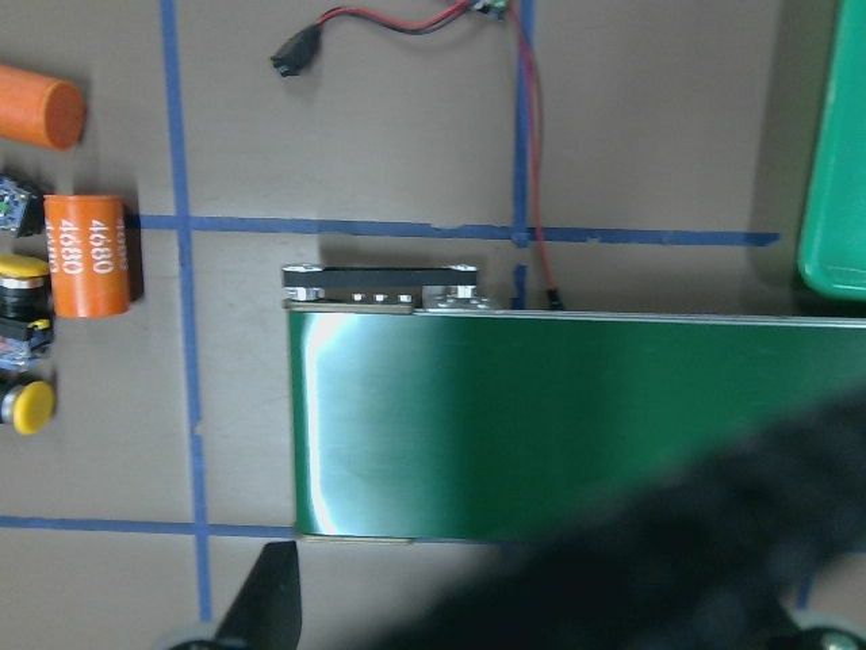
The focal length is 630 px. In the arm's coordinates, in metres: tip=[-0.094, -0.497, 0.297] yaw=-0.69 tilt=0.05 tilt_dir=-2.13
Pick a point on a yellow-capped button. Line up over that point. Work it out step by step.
Yellow-capped button: pixel (34, 402)
Spot straight below the gripper: (457, 360)
Offset right in the picture ≈ -0.302 m
Offset up in the picture ≈ -0.036 m
Picture right, in the arm's axes = (cos(yaw), sin(yaw)) = (cos(-0.69), sin(-0.69)) = (0.771, -0.637)
Picture up, in the arm's axes = (-sin(yaw), cos(yaw)) = (0.637, 0.771)
Move = offset right × picture right + offset up × picture up = -0.302 × (0.771, -0.637) + (-0.036) × (0.637, 0.771) = (-0.256, 0.165) m
Goal = tip + move = (-0.094, -0.497) + (-0.256, 0.165) = (-0.350, -0.332) m
Distance to move = √((-0.256)² + 0.165²) = 0.305 m
Lined up before moving (within 0.02 m)? 0.305 ≥ 0.02, so no
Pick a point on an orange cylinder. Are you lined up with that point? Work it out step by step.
Orange cylinder: pixel (85, 229)
Spot straight below the gripper: (457, 360)
Offset right in the picture ≈ -0.238 m
Offset up in the picture ≈ 0.085 m
Picture right, in the arm's axes = (cos(yaw), sin(yaw)) = (cos(-0.69), sin(-0.69)) = (0.771, -0.637)
Picture up, in the arm's axes = (-sin(yaw), cos(yaw)) = (0.637, 0.771)
Move = offset right × picture right + offset up × picture up = -0.238 × (0.771, -0.637) + 0.085 × (0.637, 0.771) = (-0.129, 0.217) m
Goal = tip + move = (-0.094, -0.497) + (-0.129, 0.217) = (-0.223, -0.280) m
Distance to move = √((-0.129)² + 0.217²) = 0.252 m
Lined up (within 0.02 m)? 0.252 ≥ 0.02, so no
